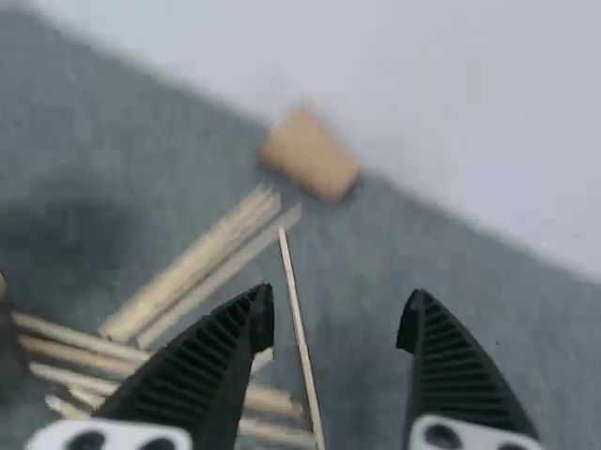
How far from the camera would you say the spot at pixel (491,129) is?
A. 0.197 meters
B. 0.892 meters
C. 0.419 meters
C. 0.419 meters
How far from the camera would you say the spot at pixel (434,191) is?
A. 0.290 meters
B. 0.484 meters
B. 0.484 meters
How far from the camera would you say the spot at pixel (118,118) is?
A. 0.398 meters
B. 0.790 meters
A. 0.398 meters
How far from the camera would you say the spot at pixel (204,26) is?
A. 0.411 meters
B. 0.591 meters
A. 0.411 meters
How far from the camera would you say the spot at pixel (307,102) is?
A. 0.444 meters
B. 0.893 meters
A. 0.444 meters
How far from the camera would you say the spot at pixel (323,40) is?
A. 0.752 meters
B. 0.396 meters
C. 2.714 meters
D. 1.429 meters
B. 0.396 meters
